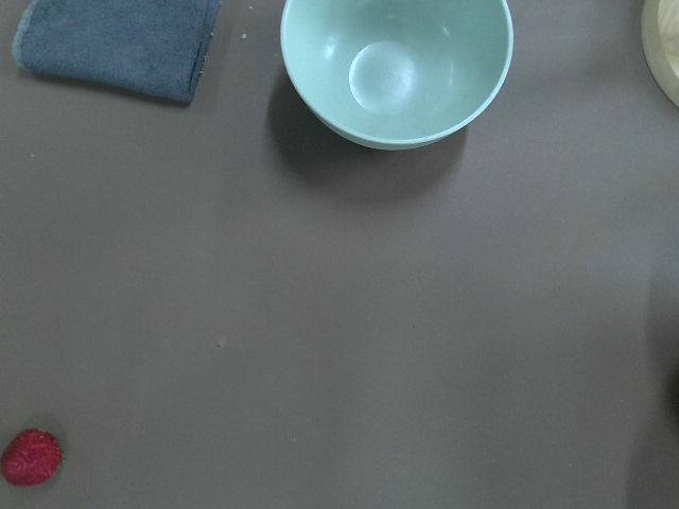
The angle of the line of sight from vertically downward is 7°.
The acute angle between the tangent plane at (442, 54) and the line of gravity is 58°.
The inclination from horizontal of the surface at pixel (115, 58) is 7°.
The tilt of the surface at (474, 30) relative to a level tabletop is 61°.
